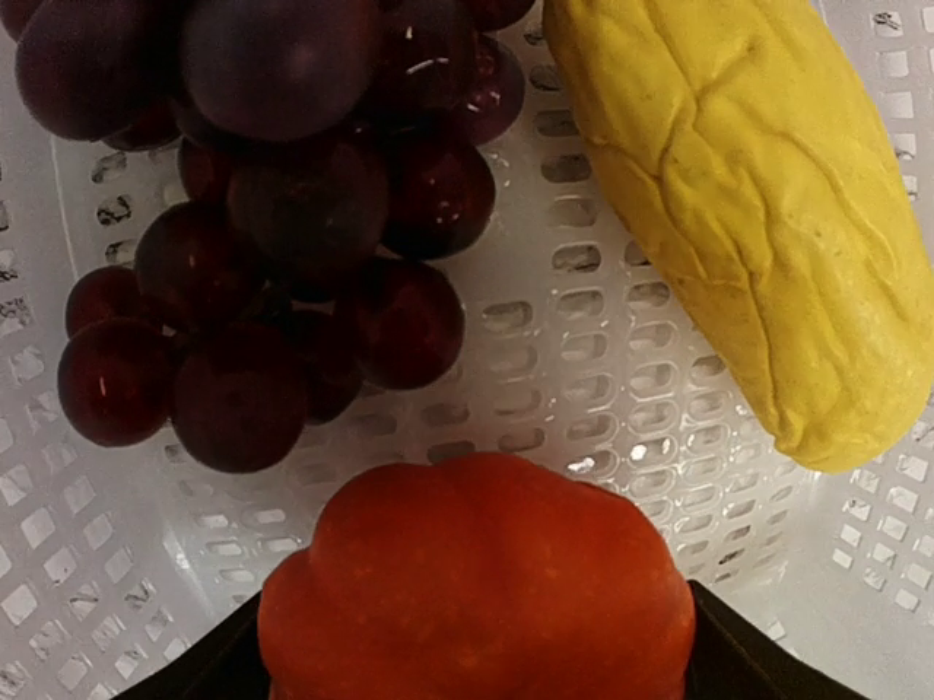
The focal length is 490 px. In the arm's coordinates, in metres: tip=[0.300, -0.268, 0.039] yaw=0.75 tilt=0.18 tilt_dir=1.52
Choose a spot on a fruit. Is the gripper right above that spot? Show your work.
Fruit: at (114, 368)
Spot straight below the gripper: (467, 538)
Offset right in the image ≈ -0.054 m
Offset up in the image ≈ 0.061 m
Image right, in the arm's axes = (cos(yaw), sin(yaw)) = (cos(0.75), sin(0.75)) = (0.732, 0.682)
Image up, in the arm's axes = (-sin(yaw), cos(yaw)) = (-0.682, 0.732)
Move = offset right × image right + offset up × image up = -0.054 × (0.732, 0.682) + 0.061 × (-0.682, 0.732) = (-0.081, 0.008) m
Goal = tip + move = (0.300, -0.268) + (-0.081, 0.008) = (0.219, -0.260) m
Distance to move = √((-0.081)² + 0.008²) = 0.081 m
Lined up (within 0.02 m)? 0.081 ≥ 0.02, so no
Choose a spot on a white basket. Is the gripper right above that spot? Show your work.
White basket: at (132, 547)
Spot straight below the gripper: (467, 538)
Offset right in the image ≈ -0.089 m
Offset up in the image ≈ 0.005 m
Image right, in the arm's axes = (cos(yaw), sin(yaw)) = (cos(0.75), sin(0.75)) = (0.732, 0.682)
Image up, in the arm's axes = (-sin(yaw), cos(yaw)) = (-0.682, 0.732)
Move = offset right × image right + offset up × image up = -0.089 × (0.732, 0.682) + 0.005 × (-0.682, 0.732) = (-0.069, -0.057) m
Goal = tip + move = (0.300, -0.268) + (-0.069, -0.057) = (0.231, -0.325) m
Distance to move = √((-0.069)² + (-0.057)²) = 0.089 m
Lined up (within 0.02 m)? 0.089 ≥ 0.02, so no
